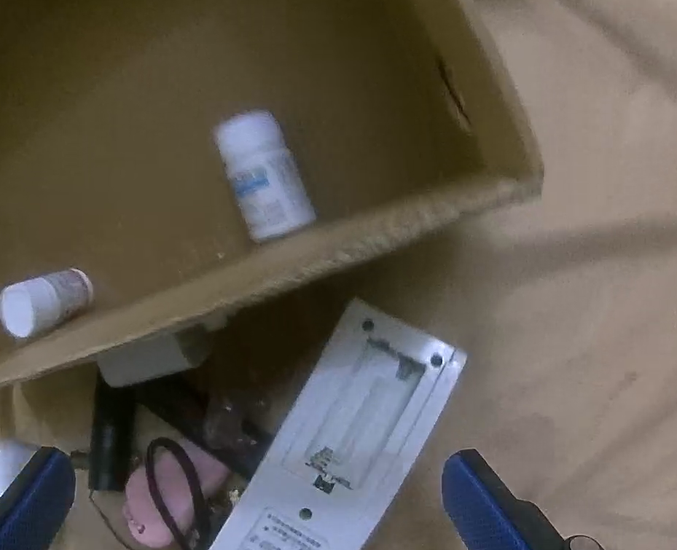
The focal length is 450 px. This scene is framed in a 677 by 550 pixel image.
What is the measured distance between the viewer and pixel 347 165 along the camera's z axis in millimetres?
170

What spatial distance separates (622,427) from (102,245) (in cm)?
23.8

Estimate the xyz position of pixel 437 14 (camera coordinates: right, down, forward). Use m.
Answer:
(0.025, -0.059, 0.088)

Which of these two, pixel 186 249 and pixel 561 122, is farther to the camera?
pixel 186 249

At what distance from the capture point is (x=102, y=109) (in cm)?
19.1

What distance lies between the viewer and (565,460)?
126 mm

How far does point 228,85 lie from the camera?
177mm

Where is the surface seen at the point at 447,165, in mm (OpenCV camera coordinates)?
(40, -40, 157)

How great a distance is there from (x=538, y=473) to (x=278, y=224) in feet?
0.415

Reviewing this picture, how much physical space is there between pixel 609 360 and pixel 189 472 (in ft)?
0.535

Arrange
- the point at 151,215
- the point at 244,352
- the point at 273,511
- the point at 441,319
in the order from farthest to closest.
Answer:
the point at 151,215 → the point at 244,352 → the point at 441,319 → the point at 273,511

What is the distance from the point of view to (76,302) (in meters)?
0.194

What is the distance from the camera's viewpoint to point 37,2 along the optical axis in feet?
0.548

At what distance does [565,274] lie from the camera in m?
0.141

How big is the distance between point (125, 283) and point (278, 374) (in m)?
0.093

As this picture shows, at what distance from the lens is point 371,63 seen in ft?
0.538

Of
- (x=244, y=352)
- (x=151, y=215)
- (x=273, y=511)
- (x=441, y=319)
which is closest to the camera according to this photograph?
(x=273, y=511)

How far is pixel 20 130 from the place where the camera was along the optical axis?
202 millimetres

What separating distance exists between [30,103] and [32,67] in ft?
0.073

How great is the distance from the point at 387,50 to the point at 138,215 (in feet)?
0.440

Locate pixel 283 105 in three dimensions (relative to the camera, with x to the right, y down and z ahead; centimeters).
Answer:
(-2.0, -7.0, 17.4)

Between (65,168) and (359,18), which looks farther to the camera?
(65,168)
